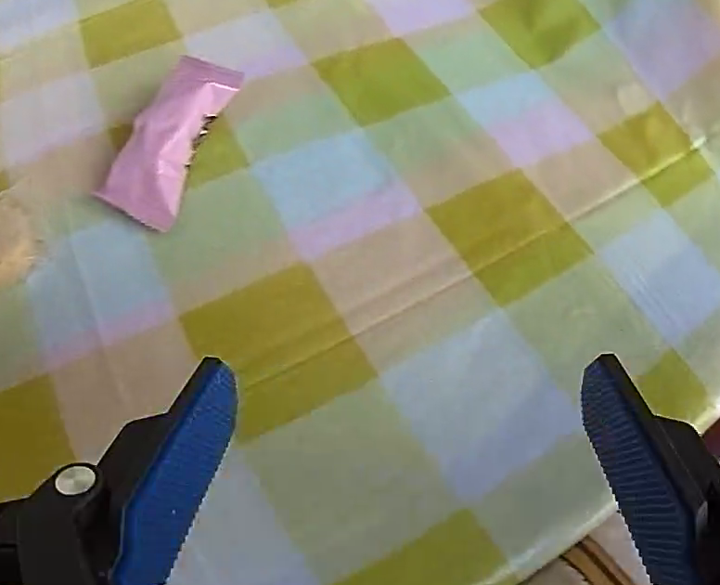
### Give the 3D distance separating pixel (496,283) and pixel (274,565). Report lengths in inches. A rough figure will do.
5

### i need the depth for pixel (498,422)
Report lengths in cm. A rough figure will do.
20

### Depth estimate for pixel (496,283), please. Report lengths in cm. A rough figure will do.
23

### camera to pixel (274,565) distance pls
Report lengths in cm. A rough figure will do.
17

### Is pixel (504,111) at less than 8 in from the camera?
no

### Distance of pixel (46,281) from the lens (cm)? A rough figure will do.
21

